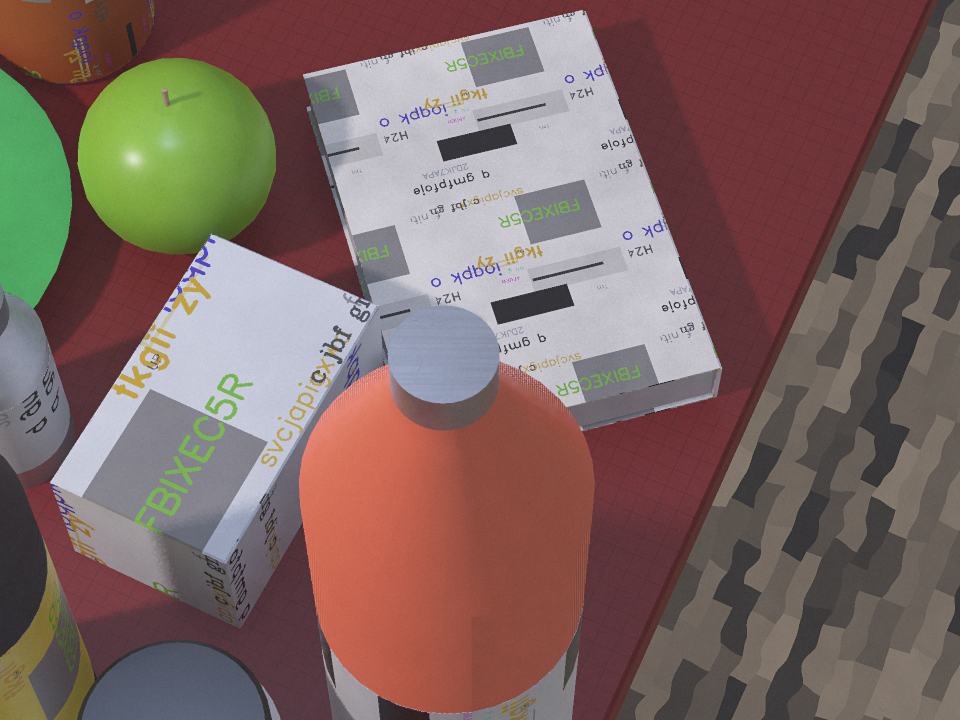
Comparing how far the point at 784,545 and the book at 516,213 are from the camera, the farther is the point at 784,545.
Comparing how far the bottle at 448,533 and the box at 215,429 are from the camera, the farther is the box.
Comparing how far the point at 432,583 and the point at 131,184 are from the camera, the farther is the point at 131,184.
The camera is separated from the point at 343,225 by 101.6cm.
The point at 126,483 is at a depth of 88.6cm.
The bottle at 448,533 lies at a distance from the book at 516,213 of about 34.7cm.
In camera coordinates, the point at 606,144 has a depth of 100.7cm.
